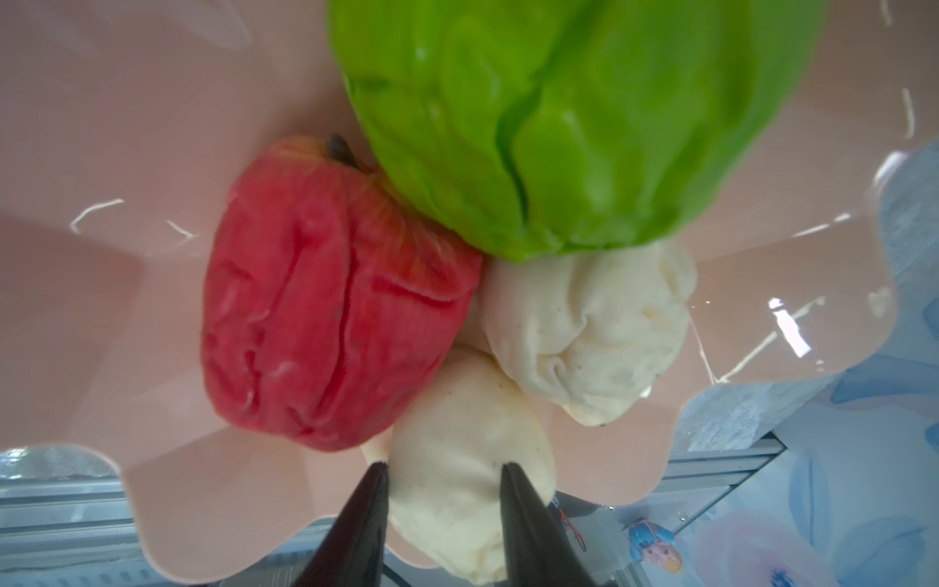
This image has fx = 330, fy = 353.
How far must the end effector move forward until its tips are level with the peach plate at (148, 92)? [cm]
1.6 centimetres forward.
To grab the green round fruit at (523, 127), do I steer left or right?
I'm going with right.
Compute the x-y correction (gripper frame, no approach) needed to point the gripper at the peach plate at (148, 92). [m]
It's 0.059 metres left and 0.092 metres up in the gripper's frame.
